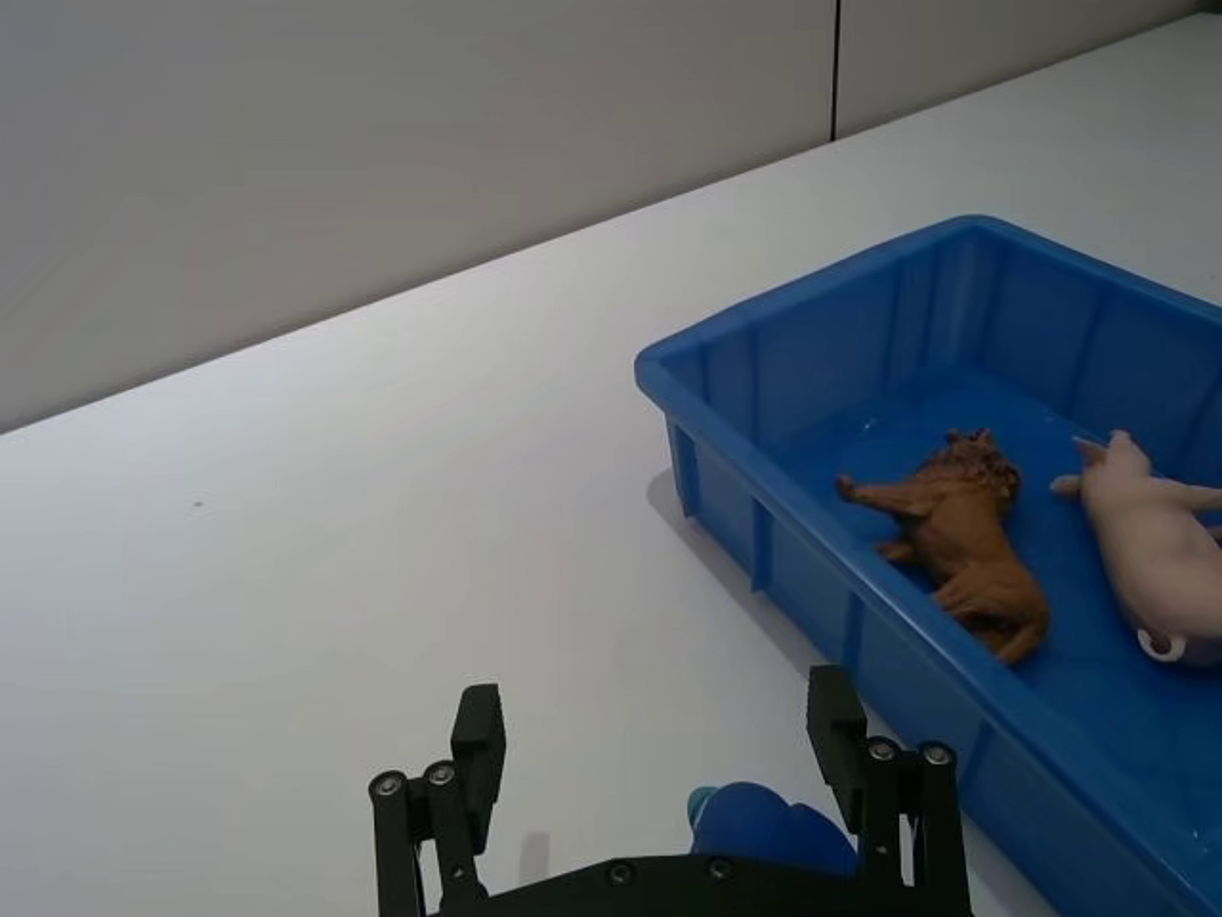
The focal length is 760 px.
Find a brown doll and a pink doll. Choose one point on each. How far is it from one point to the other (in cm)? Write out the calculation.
Brown doll: at (974, 545), depth: about 24.2 cm
Pink doll: at (1156, 554), depth: about 22.9 cm
Gap in the image plane: about 5.0 cm
Depth gap = 24.2 - 22.9 = 1.3 cm
Total distance = sqrt(gap in the image plane^2 + depth gap^2) = sqrt(5.0^2 + 1.3^2) = 5.2 cm
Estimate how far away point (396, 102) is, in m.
0.428
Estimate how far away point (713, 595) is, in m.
0.280
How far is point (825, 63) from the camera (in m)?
0.555
